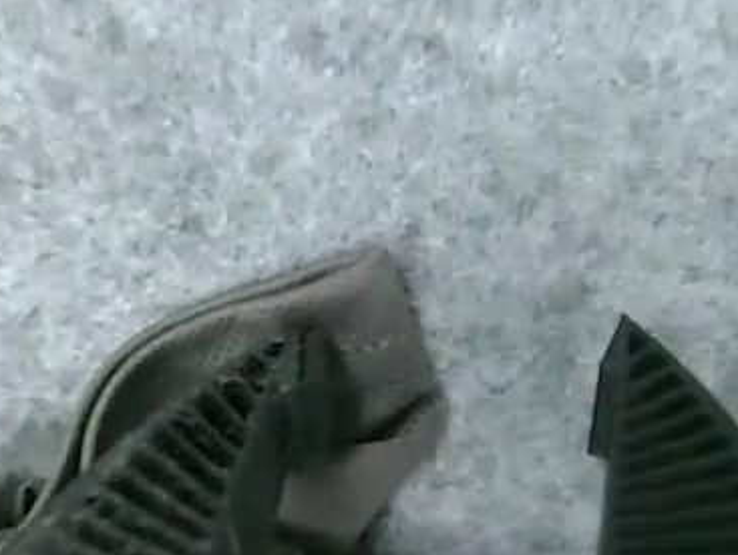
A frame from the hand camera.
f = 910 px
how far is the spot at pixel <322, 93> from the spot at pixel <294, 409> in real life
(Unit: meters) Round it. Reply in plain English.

The spot at pixel <294, 409> and the spot at pixel <322, 93> sit about 0.04 meters from each other.

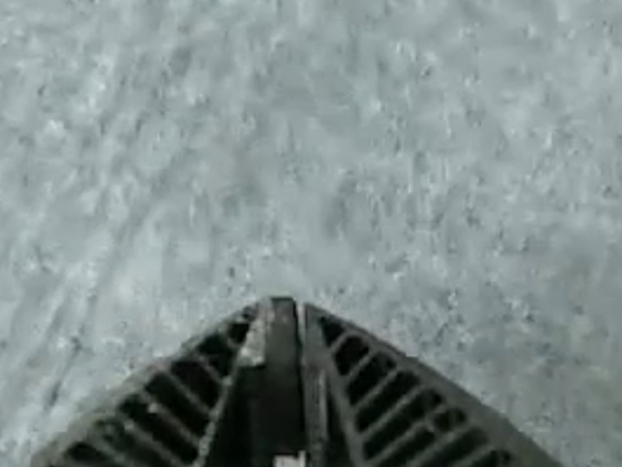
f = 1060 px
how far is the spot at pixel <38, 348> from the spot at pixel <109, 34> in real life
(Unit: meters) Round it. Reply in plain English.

The spot at pixel <109, 34> and the spot at pixel <38, 348> sit about 0.06 meters from each other.

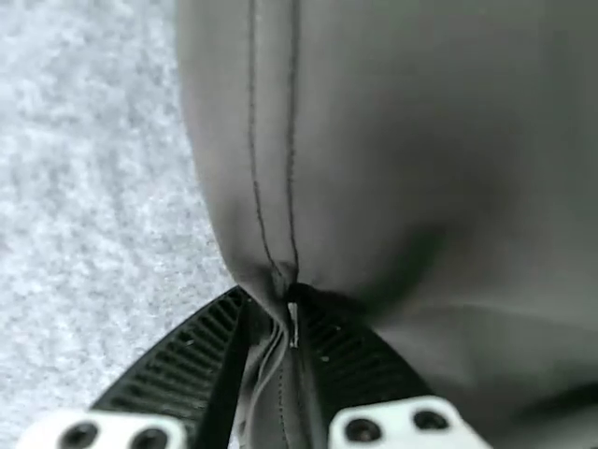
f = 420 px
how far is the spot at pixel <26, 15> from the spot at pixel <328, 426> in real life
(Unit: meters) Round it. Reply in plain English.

The spot at pixel <328, 426> and the spot at pixel <26, 15> sit about 0.09 meters from each other.

